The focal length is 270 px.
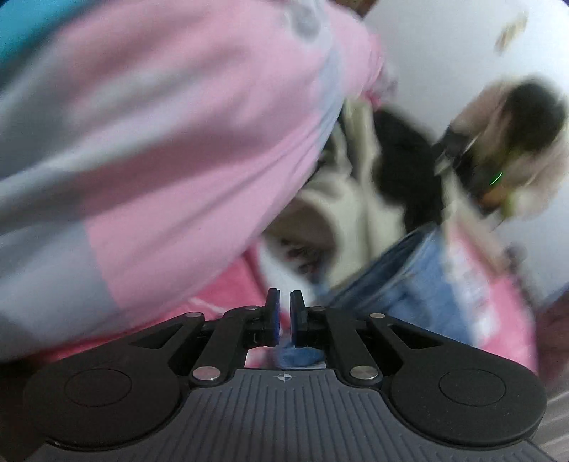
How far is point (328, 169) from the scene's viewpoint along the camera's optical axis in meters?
0.24

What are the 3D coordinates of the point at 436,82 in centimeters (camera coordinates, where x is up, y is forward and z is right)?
(94.1, 125.4, 91.9)

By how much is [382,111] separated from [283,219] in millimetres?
181

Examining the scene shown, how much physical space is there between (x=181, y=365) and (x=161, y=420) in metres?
0.03

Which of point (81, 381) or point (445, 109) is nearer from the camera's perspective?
point (81, 381)

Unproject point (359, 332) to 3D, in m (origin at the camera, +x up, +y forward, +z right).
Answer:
(-0.035, 0.089, 0.026)

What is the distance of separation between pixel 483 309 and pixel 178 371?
2.042 ft

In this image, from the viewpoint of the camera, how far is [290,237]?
237 millimetres

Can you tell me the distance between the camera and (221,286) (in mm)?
189

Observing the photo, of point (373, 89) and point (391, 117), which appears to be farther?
point (373, 89)

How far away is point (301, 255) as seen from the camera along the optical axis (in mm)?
244

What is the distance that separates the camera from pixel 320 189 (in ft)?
0.71

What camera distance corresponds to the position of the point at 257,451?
1.49 inches

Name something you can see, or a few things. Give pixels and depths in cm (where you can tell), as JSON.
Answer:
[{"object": "jeans", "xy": [420, 284]}, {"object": "cream jacket", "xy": [515, 141]}, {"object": "pink bed sheet", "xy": [504, 305], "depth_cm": 58.2}]

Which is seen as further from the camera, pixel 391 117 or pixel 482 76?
pixel 482 76

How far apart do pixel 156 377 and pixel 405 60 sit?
6.133 feet

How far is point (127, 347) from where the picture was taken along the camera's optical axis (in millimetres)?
65

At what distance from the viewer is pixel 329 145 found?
0.846ft
